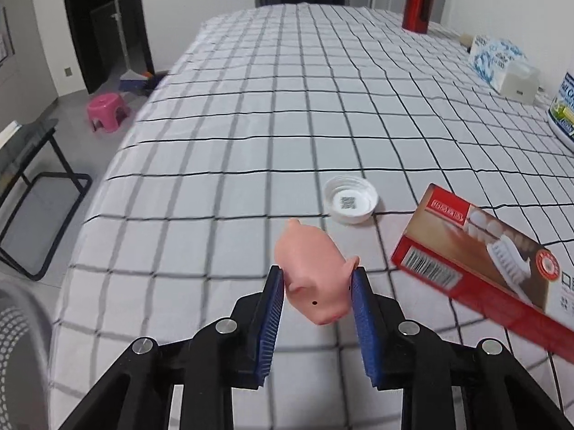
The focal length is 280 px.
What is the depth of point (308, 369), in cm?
13.1
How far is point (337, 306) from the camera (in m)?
0.11
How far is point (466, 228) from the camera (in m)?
0.15
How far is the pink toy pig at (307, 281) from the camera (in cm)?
12.1
